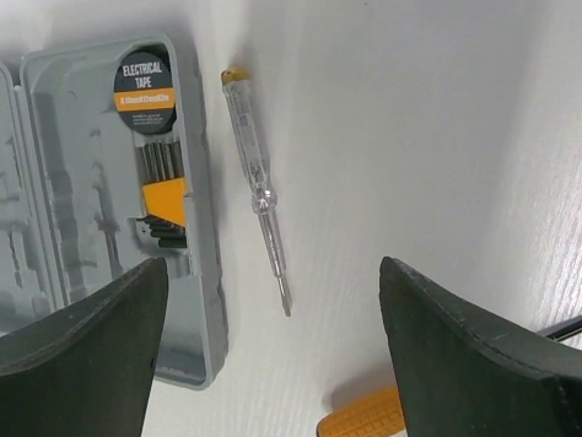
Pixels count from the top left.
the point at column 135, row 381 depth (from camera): 0.12 m
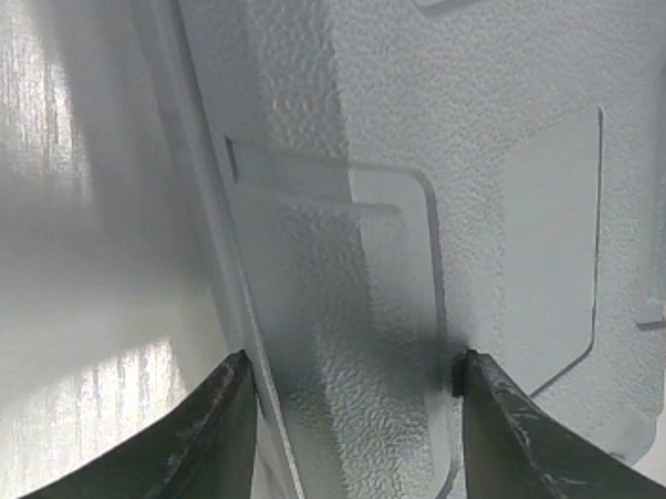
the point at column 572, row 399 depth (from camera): 0.18 m
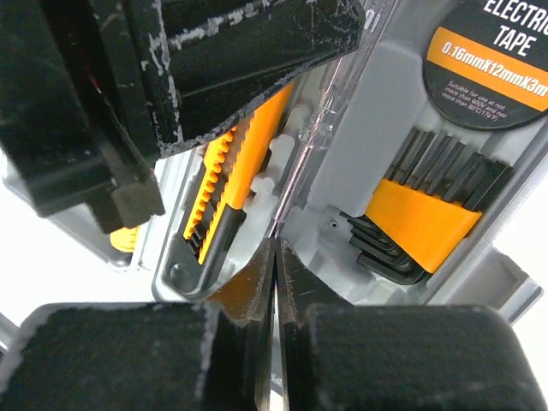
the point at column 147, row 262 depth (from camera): 0.20 m
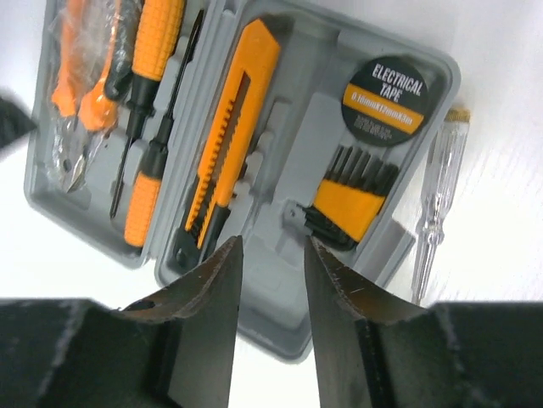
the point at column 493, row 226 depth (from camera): 0.17 m
